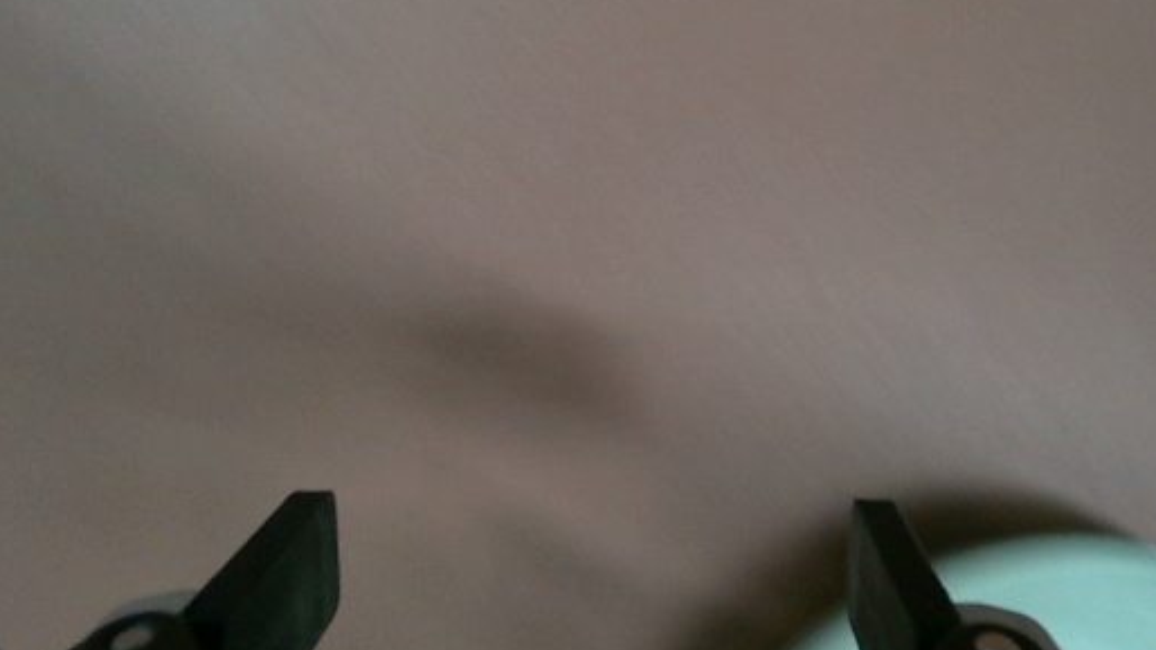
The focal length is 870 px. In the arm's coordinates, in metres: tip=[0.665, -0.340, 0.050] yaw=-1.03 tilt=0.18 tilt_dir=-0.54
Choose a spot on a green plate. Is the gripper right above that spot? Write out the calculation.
Green plate: at (1121, 603)
Where the gripper would land: (573, 454)
Error right in the picture ≈ 0.145 m
Error up in the picture ≈ -0.046 m
Picture right, in the arm's axes = (cos(yaw), sin(yaw)) = (cos(-1.03), sin(-1.03)) = (0.515, -0.857)
Picture up, in the arm's axes = (-sin(yaw), cos(yaw)) = (0.857, 0.515)
Move = error right × picture right + error up × picture up = 0.145 × (0.515, -0.857) + (-0.046) × (0.857, 0.515) = (0.035, -0.148) m
Target = tip + move = (0.665, -0.340) + (0.035, -0.148) = (0.700, -0.488) m
Distance to move = √(0.035² + (-0.148)²) = 0.152 m
Lined up (within 0.02 m)? 0.152 ≥ 0.02, so no
